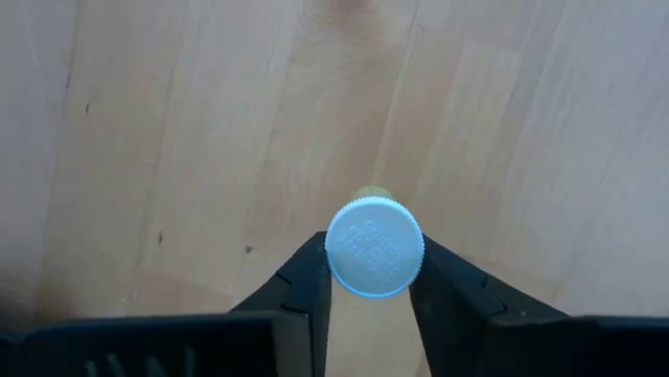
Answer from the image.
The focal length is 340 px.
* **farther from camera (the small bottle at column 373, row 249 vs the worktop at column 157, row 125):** The worktop
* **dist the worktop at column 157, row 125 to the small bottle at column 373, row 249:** 0.101 meters
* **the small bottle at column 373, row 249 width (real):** 0.025 meters
